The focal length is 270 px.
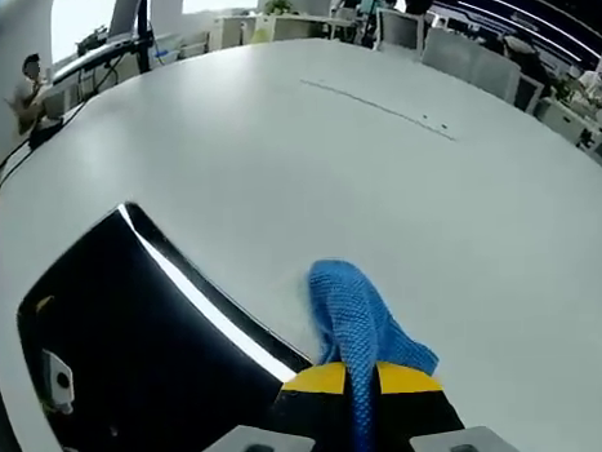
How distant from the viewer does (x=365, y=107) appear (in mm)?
369

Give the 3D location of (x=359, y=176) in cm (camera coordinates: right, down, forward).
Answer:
(5.1, -4.5, 23.8)

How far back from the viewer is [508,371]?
11.2cm

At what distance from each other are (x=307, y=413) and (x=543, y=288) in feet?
0.71

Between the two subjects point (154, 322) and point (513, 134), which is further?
point (513, 134)

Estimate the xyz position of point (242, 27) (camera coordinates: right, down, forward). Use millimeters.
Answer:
(-1048, -3080, 3381)

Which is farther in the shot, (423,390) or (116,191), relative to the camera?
(116,191)

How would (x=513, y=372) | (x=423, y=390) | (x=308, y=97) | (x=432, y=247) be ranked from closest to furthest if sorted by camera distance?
1. (x=423, y=390)
2. (x=513, y=372)
3. (x=432, y=247)
4. (x=308, y=97)

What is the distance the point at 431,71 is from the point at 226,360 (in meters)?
0.94

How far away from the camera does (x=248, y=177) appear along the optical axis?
0.751 ft

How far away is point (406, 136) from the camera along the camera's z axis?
0.31m

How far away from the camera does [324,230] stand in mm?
189

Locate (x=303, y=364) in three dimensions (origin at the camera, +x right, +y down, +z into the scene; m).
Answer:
(-0.001, 0.068, 0.122)

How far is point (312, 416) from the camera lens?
6.6 centimetres

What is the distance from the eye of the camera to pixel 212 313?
14.0 centimetres

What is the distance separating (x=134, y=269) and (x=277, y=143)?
0.18m

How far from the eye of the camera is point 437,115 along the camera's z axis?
0.39 meters

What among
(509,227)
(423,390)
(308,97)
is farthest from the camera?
(308,97)

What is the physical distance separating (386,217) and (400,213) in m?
0.01

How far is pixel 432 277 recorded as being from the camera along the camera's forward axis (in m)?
0.16

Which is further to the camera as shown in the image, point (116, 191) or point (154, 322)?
point (116, 191)

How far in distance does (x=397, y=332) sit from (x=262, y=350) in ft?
0.22

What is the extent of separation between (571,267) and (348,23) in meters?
3.96
